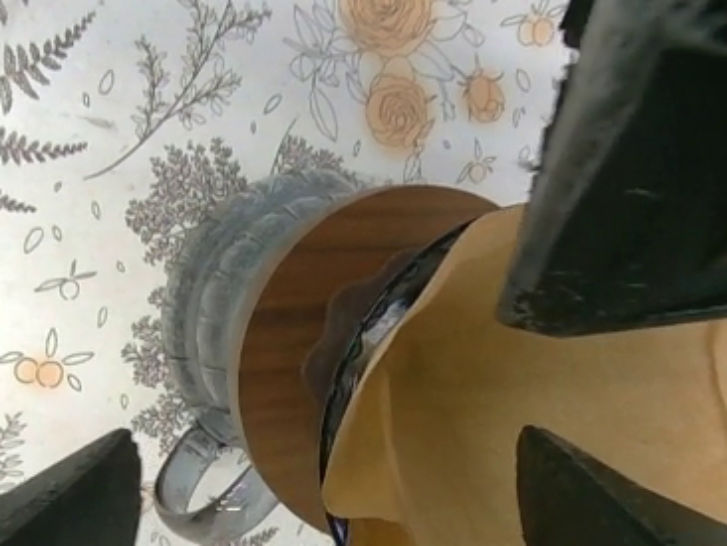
The distance between the lens and the surface at (370, 22) is 30.6 centimetres.
Seen from the camera, the surface at (92, 10) lies at a depth of 26.7 centimetres.
The estimated distance from the surface at (92, 10) to the surface at (370, 22) is 10.2 centimetres.
